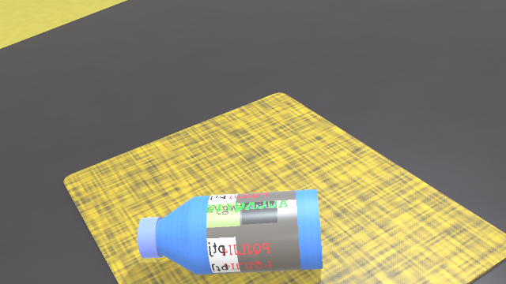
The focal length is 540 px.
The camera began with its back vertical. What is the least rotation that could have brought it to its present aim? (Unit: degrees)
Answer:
34°
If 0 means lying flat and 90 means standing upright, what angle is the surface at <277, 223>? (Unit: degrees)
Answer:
37°
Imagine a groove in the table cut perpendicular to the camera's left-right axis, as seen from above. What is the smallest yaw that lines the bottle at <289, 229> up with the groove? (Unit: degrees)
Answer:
84°
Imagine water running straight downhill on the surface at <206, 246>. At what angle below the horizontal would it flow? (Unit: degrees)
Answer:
63°
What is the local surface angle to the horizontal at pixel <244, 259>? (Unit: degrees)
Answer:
86°
